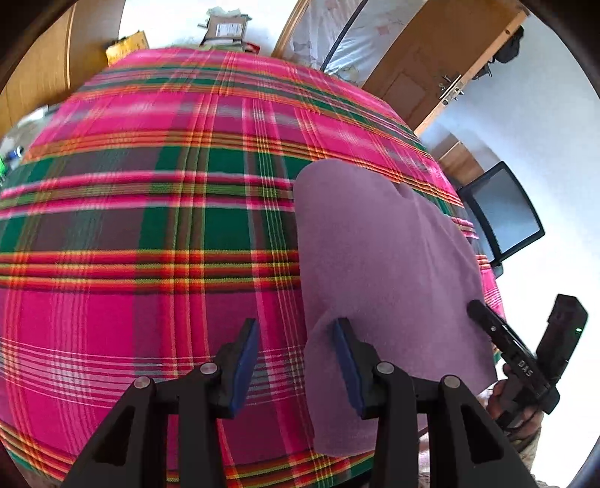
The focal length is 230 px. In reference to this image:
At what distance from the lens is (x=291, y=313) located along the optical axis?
15.5cm

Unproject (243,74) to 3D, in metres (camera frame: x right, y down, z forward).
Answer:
(-0.096, -0.340, 0.302)

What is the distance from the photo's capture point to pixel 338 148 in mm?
275

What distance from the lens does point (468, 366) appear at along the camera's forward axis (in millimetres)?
159

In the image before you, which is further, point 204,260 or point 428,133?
point 428,133

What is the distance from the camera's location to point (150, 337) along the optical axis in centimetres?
11.3

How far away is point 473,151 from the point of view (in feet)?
3.027

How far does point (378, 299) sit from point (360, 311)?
0.55 inches

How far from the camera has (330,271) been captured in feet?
0.449

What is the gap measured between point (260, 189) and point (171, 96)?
0.679 ft

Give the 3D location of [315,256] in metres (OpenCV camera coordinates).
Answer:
(0.011, -0.005, 0.145)

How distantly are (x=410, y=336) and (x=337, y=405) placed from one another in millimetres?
62

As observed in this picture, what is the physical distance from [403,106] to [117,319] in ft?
4.599

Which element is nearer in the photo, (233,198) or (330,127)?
(233,198)

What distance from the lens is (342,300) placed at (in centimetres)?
12.8

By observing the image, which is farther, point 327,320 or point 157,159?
point 157,159

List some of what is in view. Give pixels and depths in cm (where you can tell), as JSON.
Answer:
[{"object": "folded purple cloth", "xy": [383, 263], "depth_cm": 13.9}, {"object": "door", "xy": [431, 68]}, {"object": "plaid bedspread", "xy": [150, 225], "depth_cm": 14.1}]

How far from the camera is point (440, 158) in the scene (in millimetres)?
1088
